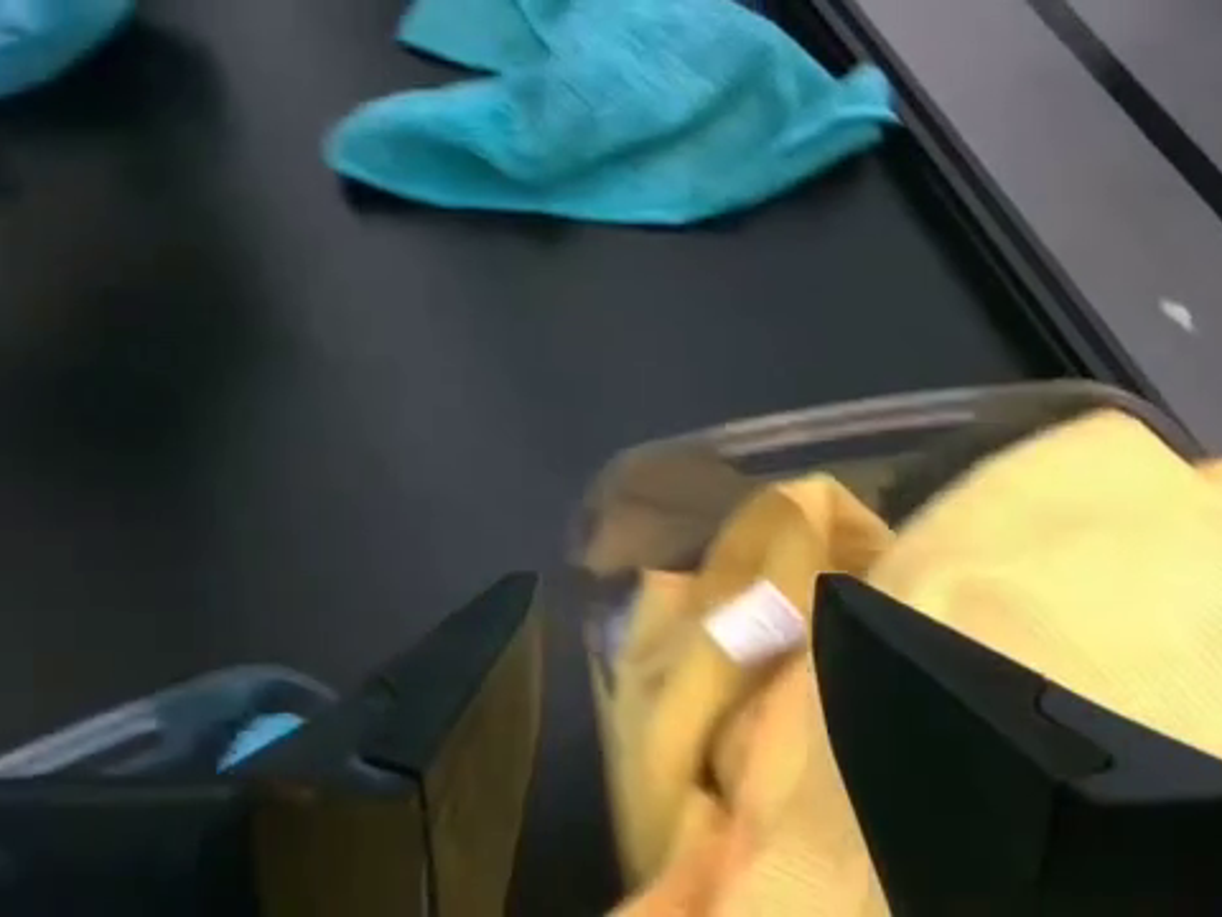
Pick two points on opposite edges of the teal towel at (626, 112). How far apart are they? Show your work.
True size ≈ 23.1 cm
Opposite edges: (352, 112), (892, 112)
Size in pixels = 892 − 352 = 540 px
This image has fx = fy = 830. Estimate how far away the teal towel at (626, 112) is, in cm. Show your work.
Depth = focal length × true size / size in pixels = 830 × 23.1 / 540 = 35.5 cm
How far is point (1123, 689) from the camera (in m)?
0.18
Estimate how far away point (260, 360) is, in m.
0.34
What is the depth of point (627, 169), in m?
0.36
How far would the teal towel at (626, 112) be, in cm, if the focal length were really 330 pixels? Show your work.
Depth = focal length × true size / size in pixels = 330 × 23.1 / 540 = 14.1 cm
